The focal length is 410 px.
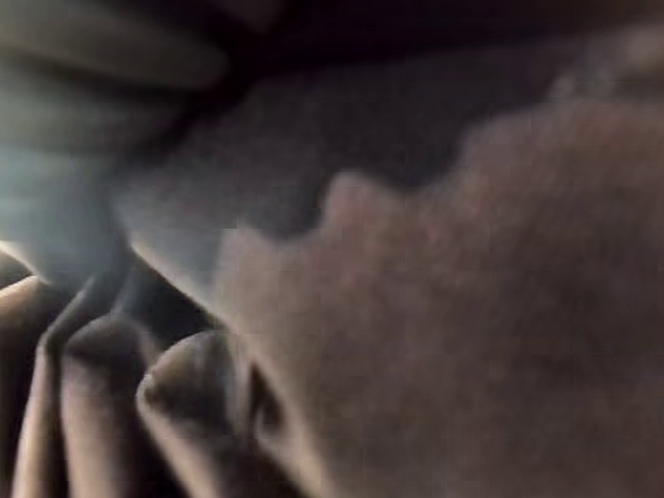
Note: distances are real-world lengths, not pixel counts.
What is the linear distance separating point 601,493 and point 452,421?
0.077 feet

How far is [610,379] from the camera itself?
2.81 inches

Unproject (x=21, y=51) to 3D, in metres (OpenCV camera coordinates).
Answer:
(-0.059, -0.037, 0.076)

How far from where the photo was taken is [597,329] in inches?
2.91

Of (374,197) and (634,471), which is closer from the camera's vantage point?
(634,471)

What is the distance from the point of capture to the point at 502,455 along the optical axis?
0.072 meters

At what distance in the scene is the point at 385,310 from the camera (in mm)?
81

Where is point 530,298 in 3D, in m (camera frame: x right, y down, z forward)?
(0.036, 0.009, 0.077)

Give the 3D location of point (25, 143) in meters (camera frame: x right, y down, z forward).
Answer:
(-0.064, -0.022, 0.083)

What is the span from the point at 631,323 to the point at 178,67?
9.5 centimetres

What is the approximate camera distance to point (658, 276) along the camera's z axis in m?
0.073

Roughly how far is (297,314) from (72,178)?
0.060 metres

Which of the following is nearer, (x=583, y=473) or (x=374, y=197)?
(x=583, y=473)

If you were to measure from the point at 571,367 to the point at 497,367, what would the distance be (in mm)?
12

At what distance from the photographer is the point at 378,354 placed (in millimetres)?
80

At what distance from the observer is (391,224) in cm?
8.5

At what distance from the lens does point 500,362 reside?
76mm

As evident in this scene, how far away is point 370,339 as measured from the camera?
0.263ft

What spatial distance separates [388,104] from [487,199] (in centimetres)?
3.0

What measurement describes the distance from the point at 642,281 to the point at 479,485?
44mm
